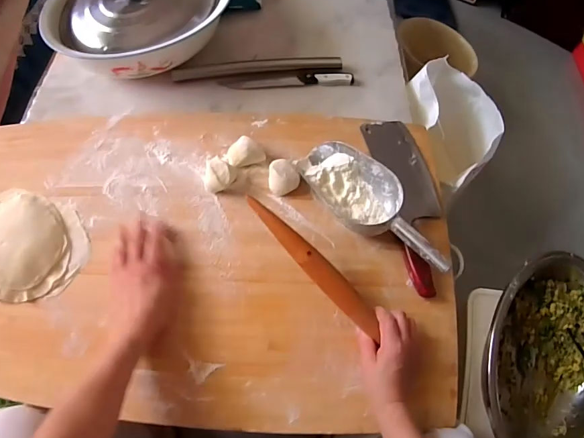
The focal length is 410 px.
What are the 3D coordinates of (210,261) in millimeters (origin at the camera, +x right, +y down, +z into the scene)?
(-115, 59, 573)

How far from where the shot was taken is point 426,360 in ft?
1.733

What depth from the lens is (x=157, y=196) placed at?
612 millimetres

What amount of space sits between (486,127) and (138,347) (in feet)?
2.592

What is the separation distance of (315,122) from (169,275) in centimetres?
35.6

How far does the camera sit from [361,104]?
2.407ft

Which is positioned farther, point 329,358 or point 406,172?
point 406,172

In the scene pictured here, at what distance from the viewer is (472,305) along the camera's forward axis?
62.0 centimetres

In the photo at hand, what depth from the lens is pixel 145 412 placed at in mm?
469

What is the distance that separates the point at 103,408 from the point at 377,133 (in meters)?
0.586

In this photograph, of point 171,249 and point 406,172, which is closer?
point 171,249

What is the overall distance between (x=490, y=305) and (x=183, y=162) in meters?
0.551

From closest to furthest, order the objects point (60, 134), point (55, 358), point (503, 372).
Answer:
point (55, 358) → point (503, 372) → point (60, 134)

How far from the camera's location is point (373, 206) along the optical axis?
62.3 cm

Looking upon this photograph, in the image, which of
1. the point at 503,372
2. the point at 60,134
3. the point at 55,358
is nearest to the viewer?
the point at 55,358

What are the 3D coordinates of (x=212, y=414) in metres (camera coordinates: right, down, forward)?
(-0.093, 0.251, 0.482)

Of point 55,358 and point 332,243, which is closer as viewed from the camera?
point 55,358

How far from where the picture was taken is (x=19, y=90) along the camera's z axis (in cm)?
108.2

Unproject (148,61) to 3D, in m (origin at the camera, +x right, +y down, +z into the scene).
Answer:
(-0.235, -0.279, 0.650)

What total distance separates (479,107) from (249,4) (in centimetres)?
53.3

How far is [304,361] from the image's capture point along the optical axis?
0.532m

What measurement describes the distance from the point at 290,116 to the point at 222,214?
22.1 centimetres

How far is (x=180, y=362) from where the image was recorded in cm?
50.6
